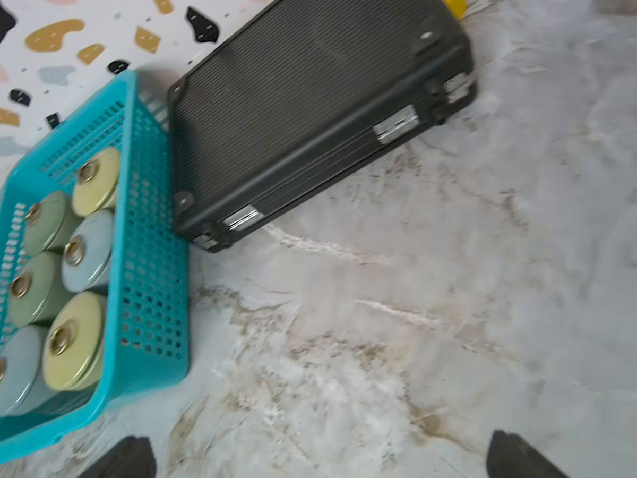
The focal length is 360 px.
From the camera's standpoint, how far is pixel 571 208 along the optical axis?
0.238m

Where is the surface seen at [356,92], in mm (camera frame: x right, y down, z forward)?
(30, -107, 285)

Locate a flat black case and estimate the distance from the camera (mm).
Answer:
(317, 98), 306 mm

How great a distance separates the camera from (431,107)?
28.7 cm

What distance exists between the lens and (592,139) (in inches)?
9.68

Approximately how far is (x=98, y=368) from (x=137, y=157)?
189 millimetres

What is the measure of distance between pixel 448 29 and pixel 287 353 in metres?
0.266

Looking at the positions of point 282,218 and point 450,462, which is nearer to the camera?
point 450,462

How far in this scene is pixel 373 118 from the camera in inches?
11.12

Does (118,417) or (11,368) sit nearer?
(11,368)

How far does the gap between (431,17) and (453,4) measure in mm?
74

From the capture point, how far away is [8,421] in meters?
0.364

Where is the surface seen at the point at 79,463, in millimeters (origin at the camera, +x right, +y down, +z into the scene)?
(-263, 231, 389)

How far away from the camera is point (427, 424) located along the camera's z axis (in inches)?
9.32

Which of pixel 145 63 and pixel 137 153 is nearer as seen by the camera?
pixel 137 153

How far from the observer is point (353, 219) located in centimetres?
32.0

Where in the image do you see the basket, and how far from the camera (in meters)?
(151, 264), 0.341 meters

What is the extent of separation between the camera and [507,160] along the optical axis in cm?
27.0

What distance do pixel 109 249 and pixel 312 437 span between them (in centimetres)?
24.0
